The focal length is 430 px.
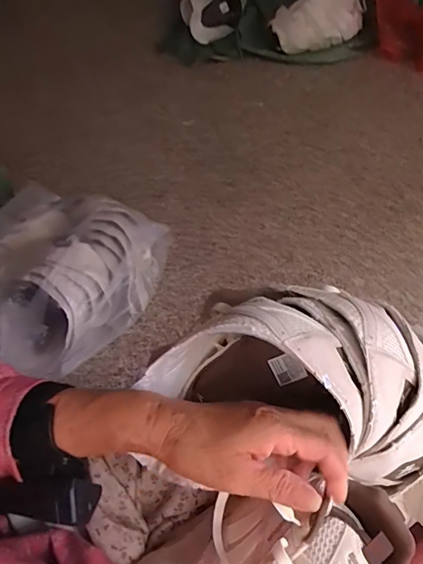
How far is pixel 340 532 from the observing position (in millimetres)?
278

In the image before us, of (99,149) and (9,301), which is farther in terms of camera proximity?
(99,149)

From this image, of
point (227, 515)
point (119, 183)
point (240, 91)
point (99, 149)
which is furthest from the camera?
point (99, 149)

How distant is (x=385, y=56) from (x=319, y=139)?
388mm

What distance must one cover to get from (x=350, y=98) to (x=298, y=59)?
218mm

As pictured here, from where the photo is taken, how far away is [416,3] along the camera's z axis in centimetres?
128.0

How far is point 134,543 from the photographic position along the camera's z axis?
1.172 ft

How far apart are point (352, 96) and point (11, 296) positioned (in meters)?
1.027

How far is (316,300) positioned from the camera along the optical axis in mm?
336

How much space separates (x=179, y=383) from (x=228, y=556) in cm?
14.0

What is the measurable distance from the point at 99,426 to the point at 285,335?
0.137 m

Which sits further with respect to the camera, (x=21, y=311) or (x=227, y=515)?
(x=21, y=311)

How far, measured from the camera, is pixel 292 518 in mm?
279

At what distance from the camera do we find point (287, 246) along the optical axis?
1.080 metres

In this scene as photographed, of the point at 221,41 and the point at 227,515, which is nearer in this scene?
the point at 227,515

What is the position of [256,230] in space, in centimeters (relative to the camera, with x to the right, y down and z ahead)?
(11.8, -11.8, 109.7)

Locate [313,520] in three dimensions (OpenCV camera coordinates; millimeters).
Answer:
(73, 171, 281)

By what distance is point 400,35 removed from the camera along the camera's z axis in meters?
1.324

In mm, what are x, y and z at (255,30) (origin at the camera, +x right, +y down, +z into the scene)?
(144, -723, 1415)

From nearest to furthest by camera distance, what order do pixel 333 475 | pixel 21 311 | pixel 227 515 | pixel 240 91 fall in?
pixel 333 475 → pixel 227 515 → pixel 21 311 → pixel 240 91

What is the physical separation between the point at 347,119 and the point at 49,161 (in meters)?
0.925

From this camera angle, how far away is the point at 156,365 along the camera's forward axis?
318mm

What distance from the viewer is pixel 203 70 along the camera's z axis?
139.8 cm
